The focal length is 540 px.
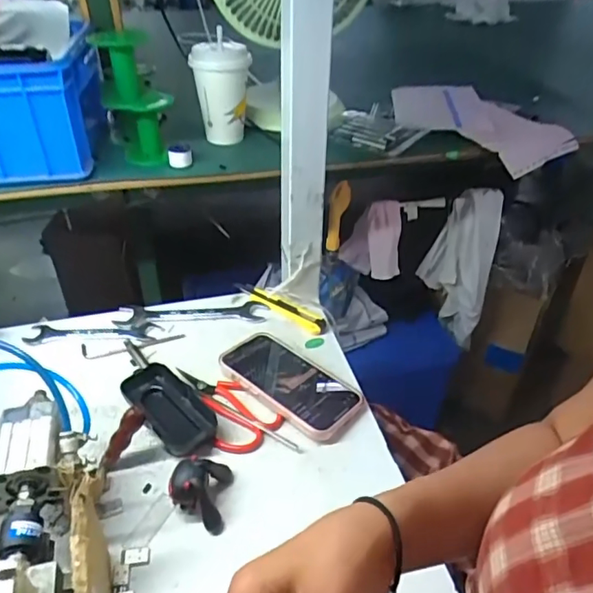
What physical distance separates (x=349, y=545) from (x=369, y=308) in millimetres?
890

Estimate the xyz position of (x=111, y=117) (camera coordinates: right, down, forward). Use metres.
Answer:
(-0.268, -0.259, 0.778)

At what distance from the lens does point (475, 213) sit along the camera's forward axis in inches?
39.99

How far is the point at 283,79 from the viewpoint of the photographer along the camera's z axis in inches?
24.72

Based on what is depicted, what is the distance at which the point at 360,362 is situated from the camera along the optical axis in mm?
1122

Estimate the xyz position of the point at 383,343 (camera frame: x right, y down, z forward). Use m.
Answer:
(0.186, 0.101, 1.145)

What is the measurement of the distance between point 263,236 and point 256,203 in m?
0.19

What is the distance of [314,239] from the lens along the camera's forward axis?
63.2 centimetres

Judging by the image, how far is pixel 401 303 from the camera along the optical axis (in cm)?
117.9

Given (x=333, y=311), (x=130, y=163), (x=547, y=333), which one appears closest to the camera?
(x=130, y=163)

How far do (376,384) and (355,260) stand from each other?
280mm

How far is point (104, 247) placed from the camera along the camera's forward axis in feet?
5.35

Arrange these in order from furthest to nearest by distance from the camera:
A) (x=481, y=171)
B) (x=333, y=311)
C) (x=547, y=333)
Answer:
(x=547, y=333)
(x=333, y=311)
(x=481, y=171)

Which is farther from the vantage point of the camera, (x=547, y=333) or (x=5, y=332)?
(x=547, y=333)

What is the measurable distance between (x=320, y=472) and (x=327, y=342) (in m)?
0.18

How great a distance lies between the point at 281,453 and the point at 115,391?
7.33 inches

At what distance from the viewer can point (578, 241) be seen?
1.62 m

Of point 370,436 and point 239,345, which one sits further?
point 239,345

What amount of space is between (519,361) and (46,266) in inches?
56.16

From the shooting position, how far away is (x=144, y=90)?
68.6 cm

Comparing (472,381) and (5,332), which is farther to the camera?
(472,381)

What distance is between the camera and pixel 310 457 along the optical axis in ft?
1.63

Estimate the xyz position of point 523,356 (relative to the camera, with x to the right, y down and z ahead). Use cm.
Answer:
(51.0, 13.5, 120.3)
